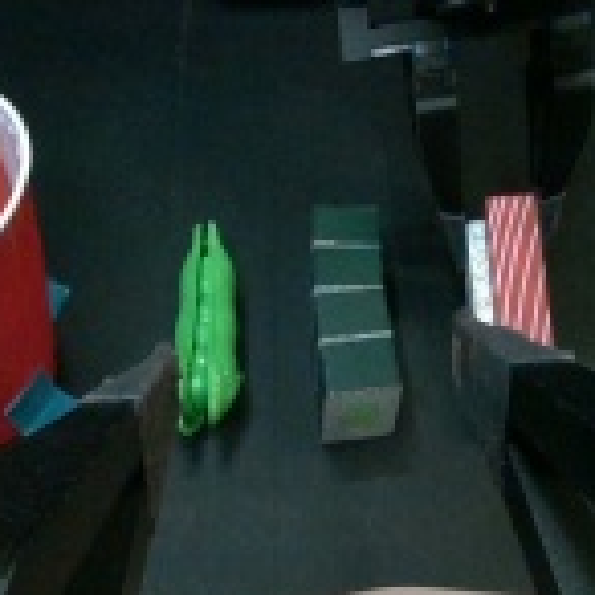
the green pod at pixel (209, 332) z-depth: 32.2cm.
the spot at (295, 262) to the roll at pixel (352, 315) depth separation: 5.9cm.
the spot at (271, 576) z distance from camera: 29.3cm.
measured depth of the spot at (299, 79): 45.2cm.
depth at the spot at (303, 87): 44.8cm.
measured depth of the spot at (328, 275): 32.9cm.
true distance the roll at pixel (352, 315) to the green pod at pixel (209, 332): 7.2cm.
the spot at (344, 299) distance to camera: 32.1cm.
